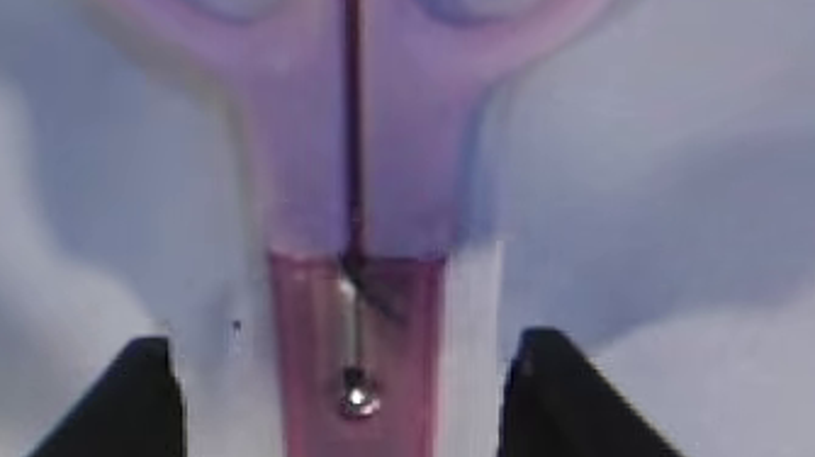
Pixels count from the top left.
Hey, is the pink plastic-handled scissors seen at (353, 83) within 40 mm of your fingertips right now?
Yep

